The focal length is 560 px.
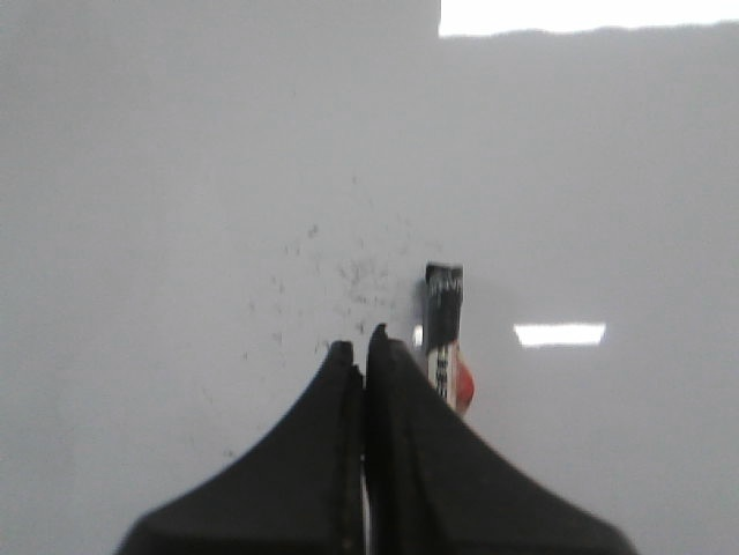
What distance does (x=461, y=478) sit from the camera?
71mm

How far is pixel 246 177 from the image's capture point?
361 millimetres

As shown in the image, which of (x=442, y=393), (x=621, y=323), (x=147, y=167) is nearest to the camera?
(x=442, y=393)

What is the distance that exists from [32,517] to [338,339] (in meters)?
0.20

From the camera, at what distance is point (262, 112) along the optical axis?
0.37m

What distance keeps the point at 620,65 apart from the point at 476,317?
0.19 m

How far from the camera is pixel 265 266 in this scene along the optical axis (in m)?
0.35

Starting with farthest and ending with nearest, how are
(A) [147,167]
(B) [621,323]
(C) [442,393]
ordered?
(A) [147,167] → (B) [621,323] → (C) [442,393]

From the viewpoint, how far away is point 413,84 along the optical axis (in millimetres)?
371

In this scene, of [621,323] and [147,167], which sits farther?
[147,167]

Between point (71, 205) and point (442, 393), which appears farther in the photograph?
point (71, 205)

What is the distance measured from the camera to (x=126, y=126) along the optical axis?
36.9 centimetres

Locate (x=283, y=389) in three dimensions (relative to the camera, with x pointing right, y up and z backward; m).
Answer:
(-0.051, -0.080, -0.333)

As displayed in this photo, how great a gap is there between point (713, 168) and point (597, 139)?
0.07m

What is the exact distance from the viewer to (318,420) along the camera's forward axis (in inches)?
3.54

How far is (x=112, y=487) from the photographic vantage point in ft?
1.06

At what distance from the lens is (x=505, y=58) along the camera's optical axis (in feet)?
1.23

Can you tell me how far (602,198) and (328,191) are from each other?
172 millimetres

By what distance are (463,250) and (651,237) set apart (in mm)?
116

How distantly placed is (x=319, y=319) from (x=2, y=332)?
0.19 meters

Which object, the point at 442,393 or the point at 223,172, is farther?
the point at 223,172

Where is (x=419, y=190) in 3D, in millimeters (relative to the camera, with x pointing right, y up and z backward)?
(31, 39, -359)

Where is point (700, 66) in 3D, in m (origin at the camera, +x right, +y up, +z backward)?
(0.215, 0.121, -0.372)
